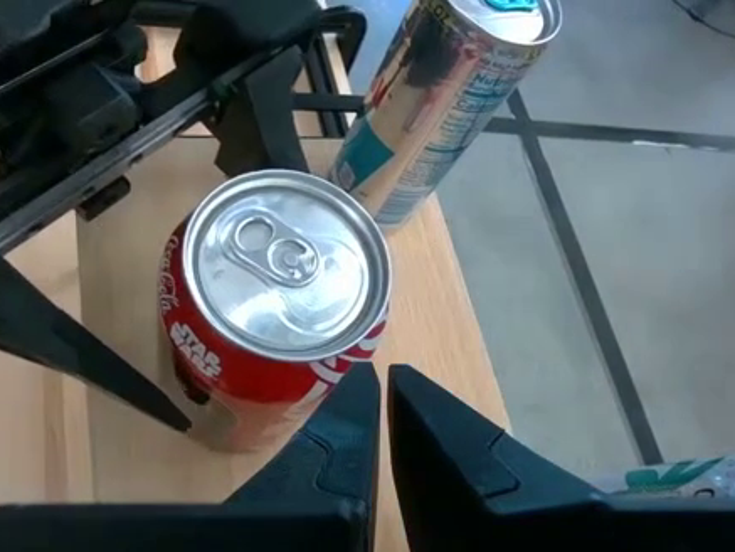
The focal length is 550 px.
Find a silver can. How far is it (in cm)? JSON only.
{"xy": [470, 42], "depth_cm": 19.3}
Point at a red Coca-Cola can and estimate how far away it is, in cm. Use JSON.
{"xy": [274, 258], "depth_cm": 14.1}
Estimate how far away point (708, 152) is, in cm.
219.0
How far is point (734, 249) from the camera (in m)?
1.980
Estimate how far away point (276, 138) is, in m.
0.191
